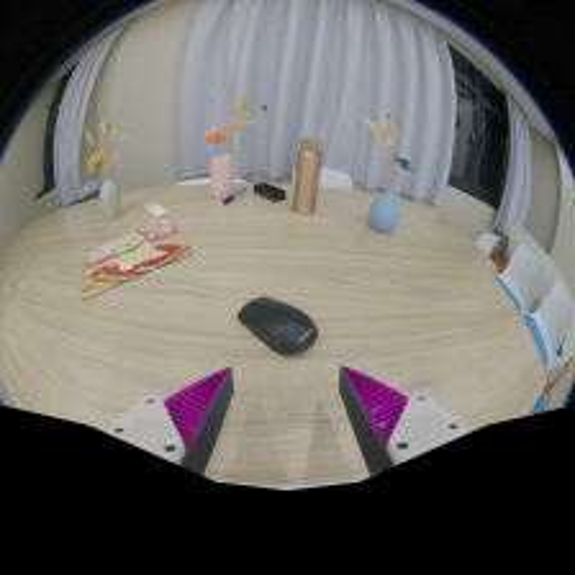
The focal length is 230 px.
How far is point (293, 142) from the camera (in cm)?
103.6
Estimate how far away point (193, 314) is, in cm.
30.0
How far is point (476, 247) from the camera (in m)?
0.656
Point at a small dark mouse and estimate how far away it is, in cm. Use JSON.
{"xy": [286, 329], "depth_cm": 26.3}
